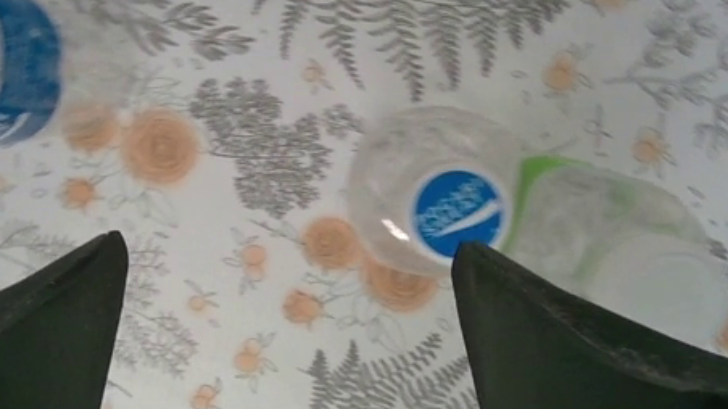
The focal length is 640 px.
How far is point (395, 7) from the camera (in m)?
0.325
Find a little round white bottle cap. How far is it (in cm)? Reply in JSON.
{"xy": [656, 280], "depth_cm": 17.3}
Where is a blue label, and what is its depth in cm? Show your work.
Location: (459, 208)
Opposite edges: (414, 226), (502, 196)
Size in the image = √((502 - 414)² + (226 - 196)²) = 93 px
Physical size ≈ 2.5 cm
Depth = focal length · physical size / size in the image = 640 · 2.5 / 93 = 17.2 cm
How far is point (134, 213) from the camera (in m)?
0.351
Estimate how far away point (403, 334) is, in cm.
34.2
